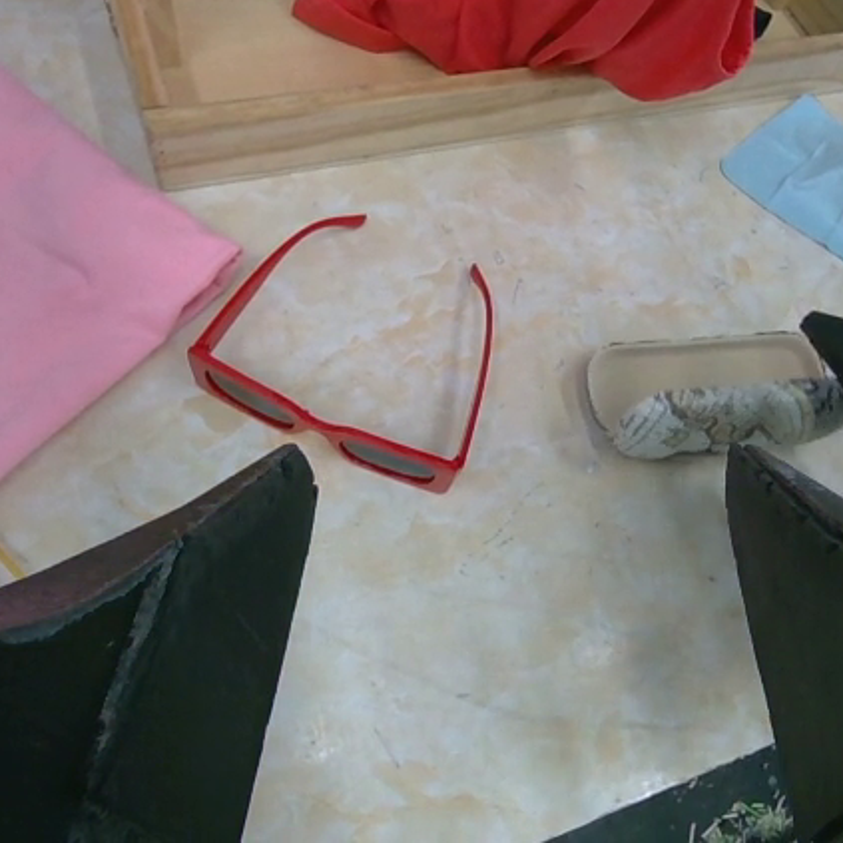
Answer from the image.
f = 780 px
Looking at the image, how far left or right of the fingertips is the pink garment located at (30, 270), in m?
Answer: left by 0.249 m
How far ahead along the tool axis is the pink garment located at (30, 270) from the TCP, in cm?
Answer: 20.5 cm
